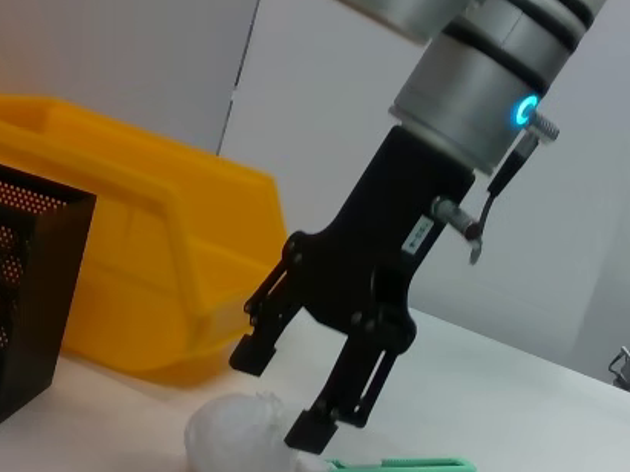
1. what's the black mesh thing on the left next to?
it's next to a big yellow bin.
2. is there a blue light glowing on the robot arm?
yes, there's a small glowing blue ring on the arm.
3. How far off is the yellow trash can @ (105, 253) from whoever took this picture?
538 millimetres.
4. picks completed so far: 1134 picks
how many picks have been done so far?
1134 picks have been completed so far.
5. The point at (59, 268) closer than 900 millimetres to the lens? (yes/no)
Yes.
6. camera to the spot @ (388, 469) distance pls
504 millimetres.
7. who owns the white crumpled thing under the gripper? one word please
unknown
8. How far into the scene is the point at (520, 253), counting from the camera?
896 millimetres.
